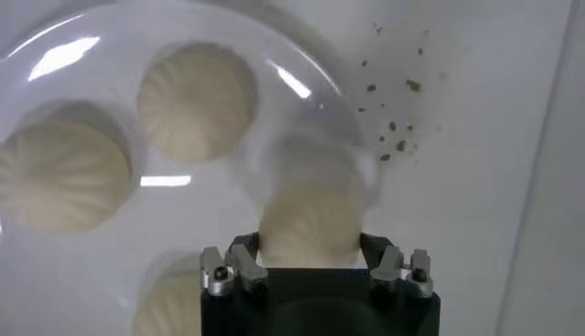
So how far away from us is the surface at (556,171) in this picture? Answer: 28.6 cm
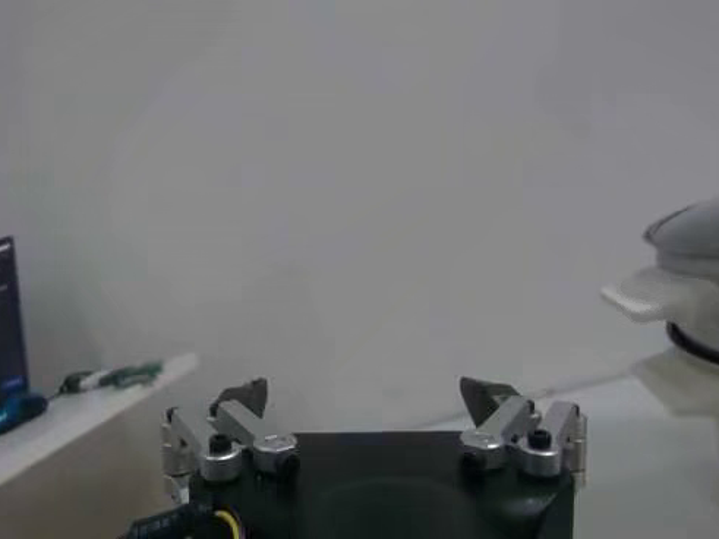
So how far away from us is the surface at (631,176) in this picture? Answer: 61.9 cm
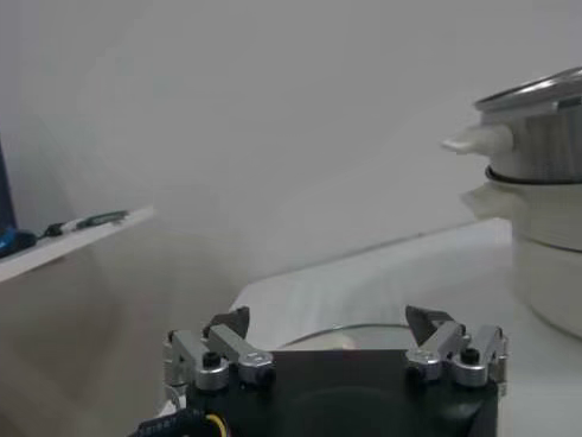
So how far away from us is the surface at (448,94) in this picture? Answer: 66.0 cm
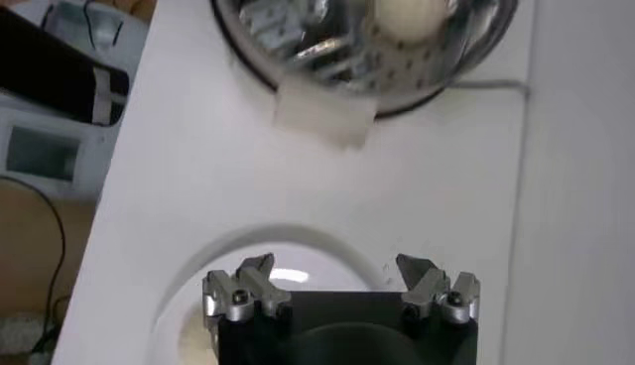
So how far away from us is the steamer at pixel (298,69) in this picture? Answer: 26.0 cm
